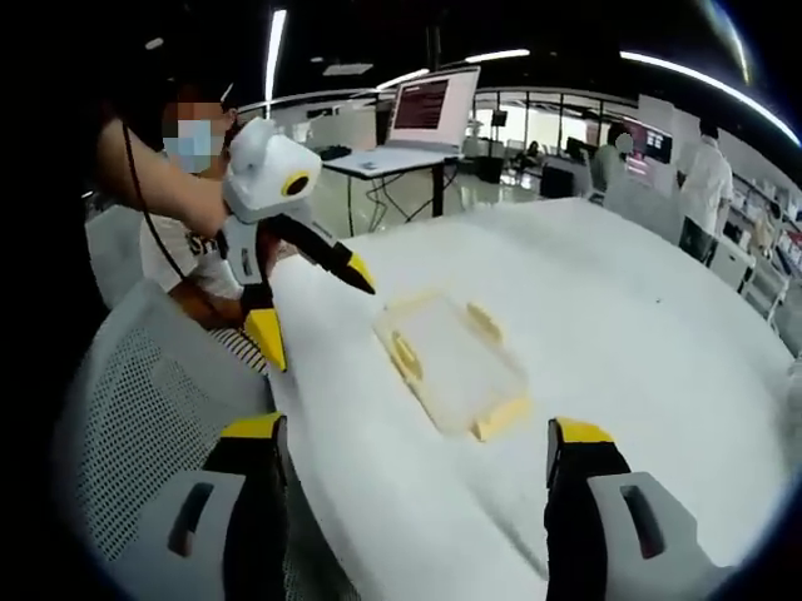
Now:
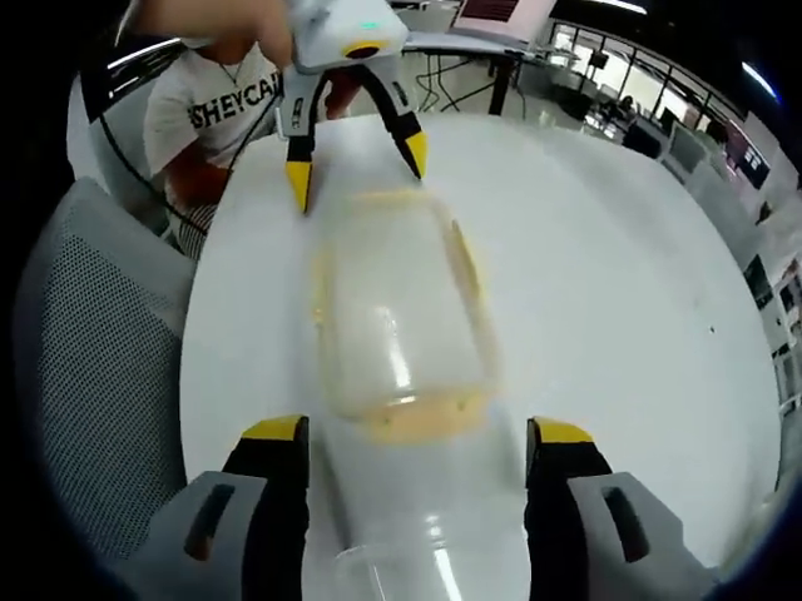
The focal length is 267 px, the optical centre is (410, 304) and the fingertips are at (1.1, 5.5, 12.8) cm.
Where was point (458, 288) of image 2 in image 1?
[480, 342]
